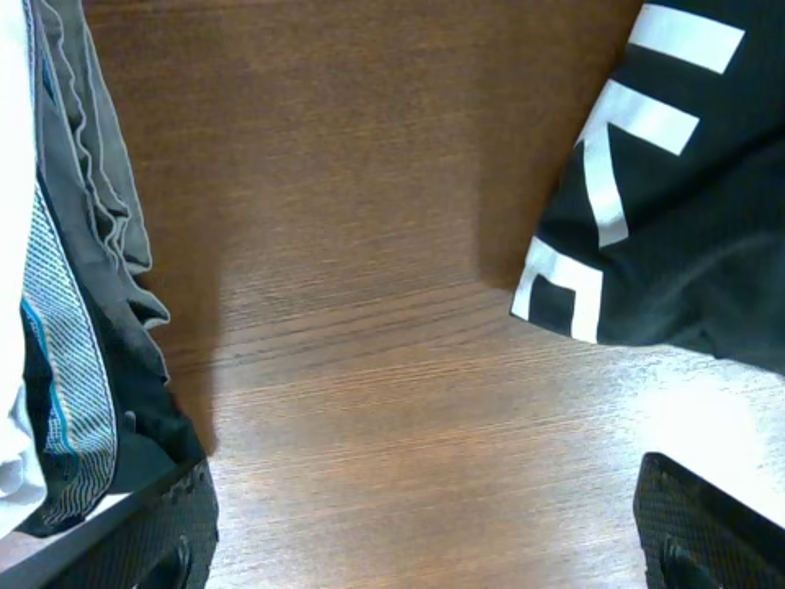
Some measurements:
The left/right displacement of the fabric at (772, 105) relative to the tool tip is 15.0 centimeters to the right.
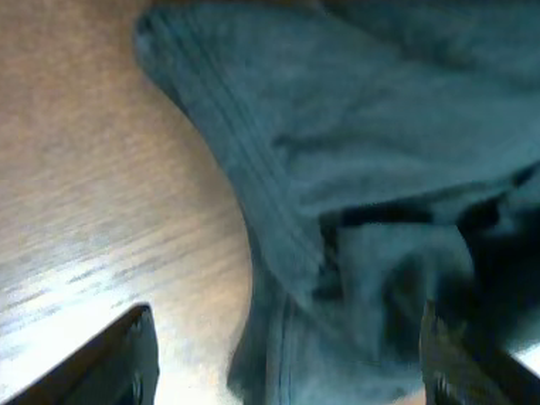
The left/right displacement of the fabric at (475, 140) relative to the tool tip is 7.7 centimeters to the right.
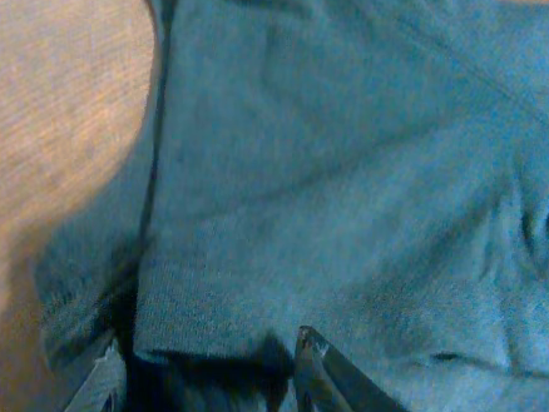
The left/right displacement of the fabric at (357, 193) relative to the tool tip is 5.3 centimeters to the right.
